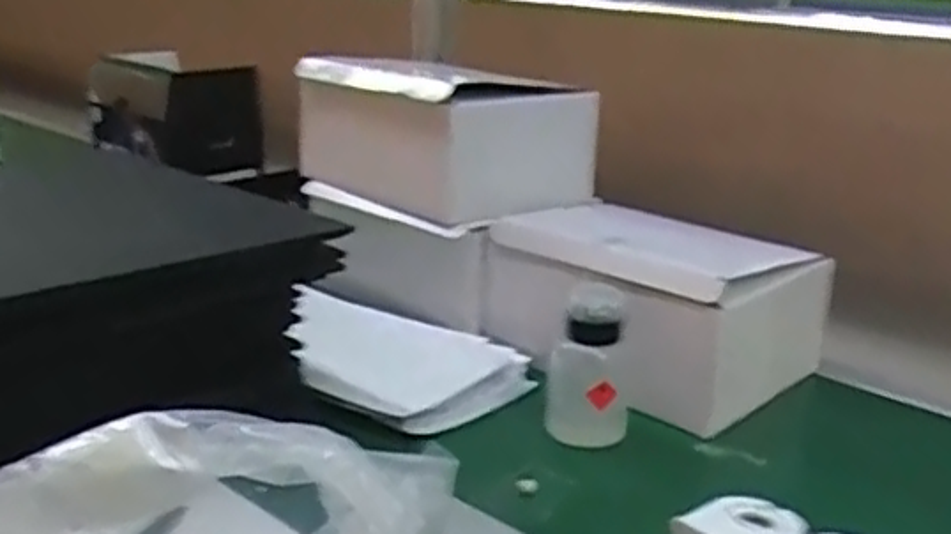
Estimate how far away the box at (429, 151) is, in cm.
101.1
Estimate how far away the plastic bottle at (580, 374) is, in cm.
78.4
